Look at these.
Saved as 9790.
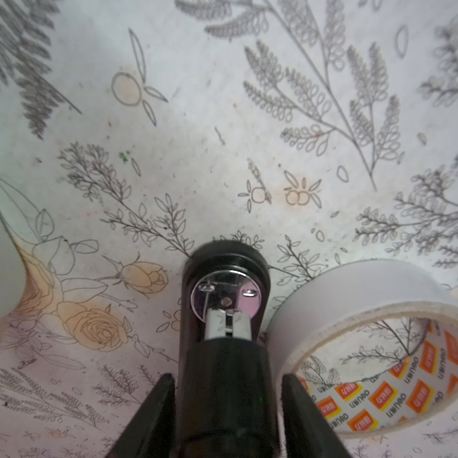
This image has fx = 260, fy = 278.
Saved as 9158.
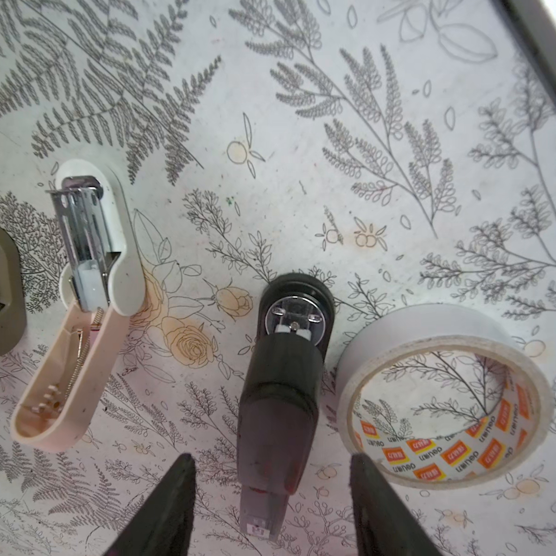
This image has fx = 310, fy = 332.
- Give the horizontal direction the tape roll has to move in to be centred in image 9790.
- Left.
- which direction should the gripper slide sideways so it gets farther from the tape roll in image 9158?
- Left.
